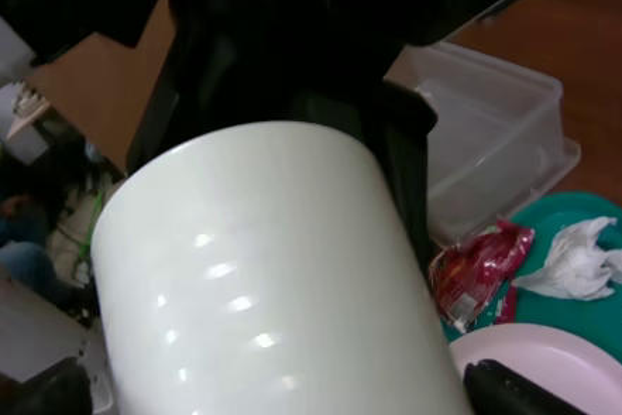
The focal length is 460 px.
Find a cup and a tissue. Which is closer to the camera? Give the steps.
Cup: pixel (270, 288), depth ≈ 7.1 cm
Tissue: pixel (594, 251), depth ≈ 40.1 cm
Comparison: 7.1 < 40.1
Closer: cup
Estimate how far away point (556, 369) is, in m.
0.380
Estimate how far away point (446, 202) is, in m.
0.486
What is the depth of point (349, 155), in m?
0.092
